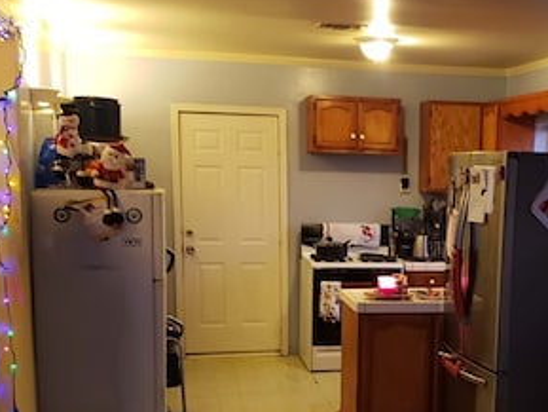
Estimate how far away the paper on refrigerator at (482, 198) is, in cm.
384.0
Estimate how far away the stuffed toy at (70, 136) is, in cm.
427.0
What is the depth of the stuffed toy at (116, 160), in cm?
429.3
